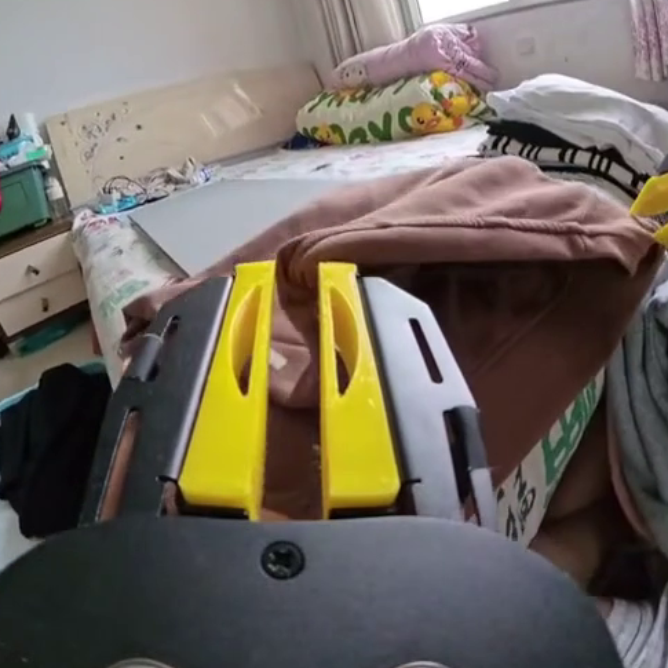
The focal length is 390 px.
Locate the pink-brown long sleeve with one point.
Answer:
[467, 230]

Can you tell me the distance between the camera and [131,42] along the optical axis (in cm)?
187.8

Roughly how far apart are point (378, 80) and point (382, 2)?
794 millimetres

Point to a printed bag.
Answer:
[550,451]

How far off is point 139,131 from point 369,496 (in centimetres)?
279.2

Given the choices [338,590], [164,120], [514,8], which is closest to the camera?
[338,590]

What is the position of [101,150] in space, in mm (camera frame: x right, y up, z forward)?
(-1514, 1147, 2022)

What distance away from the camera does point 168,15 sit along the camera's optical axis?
6.361 ft

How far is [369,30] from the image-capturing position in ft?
7.04

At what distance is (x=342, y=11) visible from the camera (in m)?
2.18

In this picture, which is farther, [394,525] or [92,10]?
[92,10]

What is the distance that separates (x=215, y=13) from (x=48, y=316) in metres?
2.44

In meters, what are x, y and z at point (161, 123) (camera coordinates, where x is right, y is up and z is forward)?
(-1.172, 1.413, 2.200)

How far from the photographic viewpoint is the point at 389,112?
5.715ft

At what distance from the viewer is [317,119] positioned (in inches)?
84.41

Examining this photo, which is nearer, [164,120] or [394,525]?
[394,525]

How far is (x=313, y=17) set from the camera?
2.37 metres

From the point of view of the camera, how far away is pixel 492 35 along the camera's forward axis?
175.0 centimetres

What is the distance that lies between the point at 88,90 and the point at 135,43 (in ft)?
1.56
